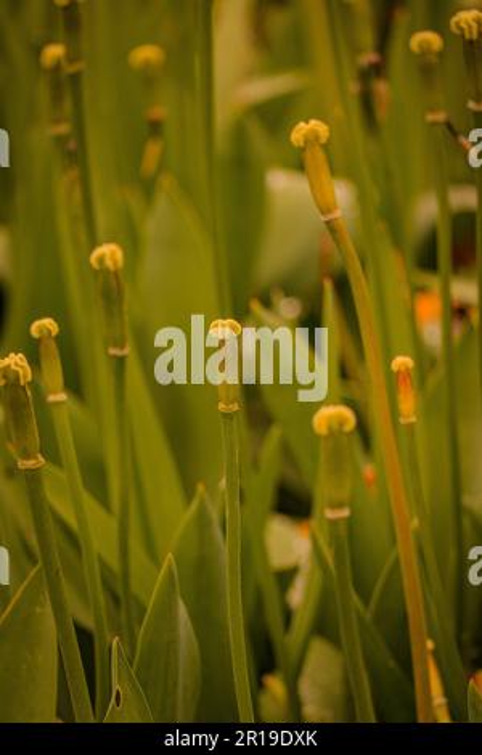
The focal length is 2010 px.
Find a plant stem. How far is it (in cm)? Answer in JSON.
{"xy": [391, 469], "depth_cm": 82.4}
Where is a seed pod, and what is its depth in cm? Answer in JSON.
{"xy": [111, 296], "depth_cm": 82.3}
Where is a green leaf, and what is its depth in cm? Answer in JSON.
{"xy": [208, 606], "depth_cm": 89.9}
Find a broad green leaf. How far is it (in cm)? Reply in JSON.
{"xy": [174, 306], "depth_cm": 113.6}
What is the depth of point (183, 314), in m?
1.13
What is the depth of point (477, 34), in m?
0.87
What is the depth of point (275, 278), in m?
1.34
